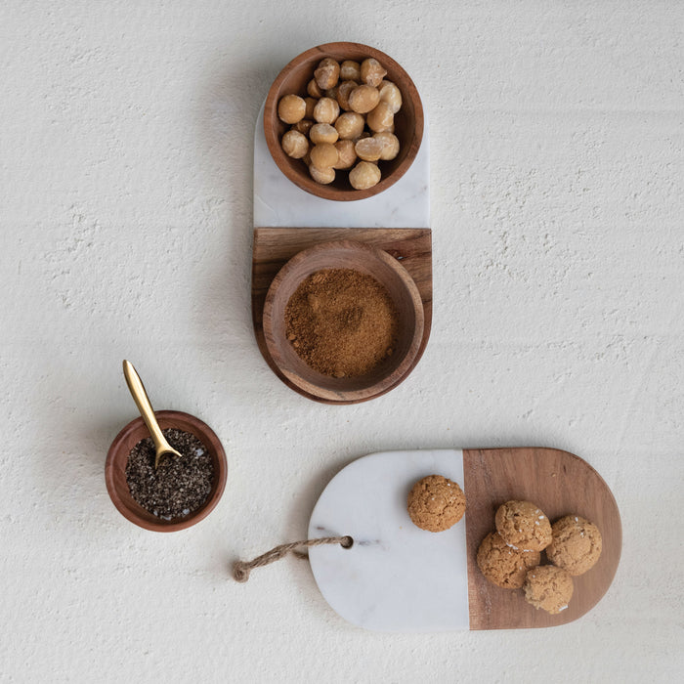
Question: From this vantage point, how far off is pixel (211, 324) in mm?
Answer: 679

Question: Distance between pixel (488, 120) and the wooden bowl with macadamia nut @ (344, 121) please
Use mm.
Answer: 120

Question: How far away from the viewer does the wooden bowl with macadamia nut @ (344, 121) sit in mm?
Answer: 642

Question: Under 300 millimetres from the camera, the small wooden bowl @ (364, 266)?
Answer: Nope

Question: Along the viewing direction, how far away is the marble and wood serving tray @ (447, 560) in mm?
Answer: 668

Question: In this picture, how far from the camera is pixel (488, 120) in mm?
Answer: 697

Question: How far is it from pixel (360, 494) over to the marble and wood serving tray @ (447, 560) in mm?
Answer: 76

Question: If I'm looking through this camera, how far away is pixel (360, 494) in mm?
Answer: 670

